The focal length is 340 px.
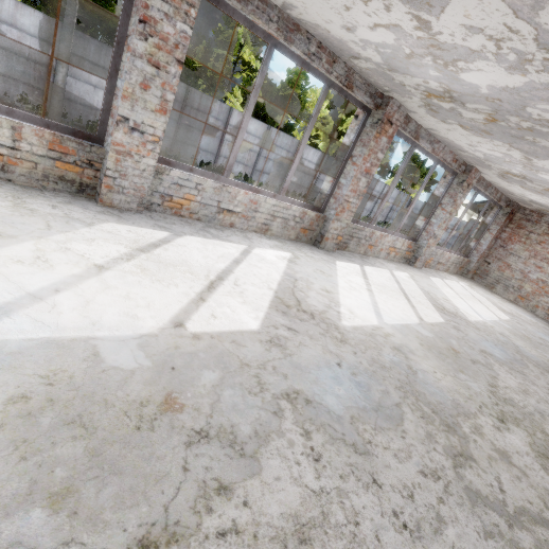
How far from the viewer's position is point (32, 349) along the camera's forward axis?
196 cm

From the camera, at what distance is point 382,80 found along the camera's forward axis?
5.83 metres

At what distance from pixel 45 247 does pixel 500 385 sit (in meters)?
5.56

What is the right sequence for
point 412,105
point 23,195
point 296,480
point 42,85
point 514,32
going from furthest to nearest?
point 42,85 > point 412,105 > point 23,195 > point 514,32 > point 296,480

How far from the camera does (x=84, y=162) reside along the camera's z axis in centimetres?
433

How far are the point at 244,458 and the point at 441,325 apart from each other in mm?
5102

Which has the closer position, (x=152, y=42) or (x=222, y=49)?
(x=152, y=42)

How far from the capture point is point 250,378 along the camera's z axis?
2528mm

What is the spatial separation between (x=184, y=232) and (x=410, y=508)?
13.4 ft

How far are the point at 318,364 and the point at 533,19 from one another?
3.30m

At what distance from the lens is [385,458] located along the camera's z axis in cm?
234

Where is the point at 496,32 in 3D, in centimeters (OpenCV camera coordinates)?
(200, -217, 314)

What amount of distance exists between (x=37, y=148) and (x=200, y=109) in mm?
17269

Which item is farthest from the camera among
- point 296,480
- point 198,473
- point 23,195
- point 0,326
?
point 23,195

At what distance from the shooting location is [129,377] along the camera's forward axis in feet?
6.77

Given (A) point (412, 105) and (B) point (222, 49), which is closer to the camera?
(A) point (412, 105)

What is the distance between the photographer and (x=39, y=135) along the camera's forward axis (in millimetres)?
3938

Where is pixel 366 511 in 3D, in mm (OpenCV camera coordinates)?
(519, 1344, 1887)

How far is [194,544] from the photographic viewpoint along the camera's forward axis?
140 centimetres

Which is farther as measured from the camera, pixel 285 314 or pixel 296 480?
pixel 285 314

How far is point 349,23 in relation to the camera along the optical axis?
14.1ft

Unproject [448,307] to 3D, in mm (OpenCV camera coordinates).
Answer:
(3823, 748, 7467)

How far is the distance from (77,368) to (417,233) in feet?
34.0
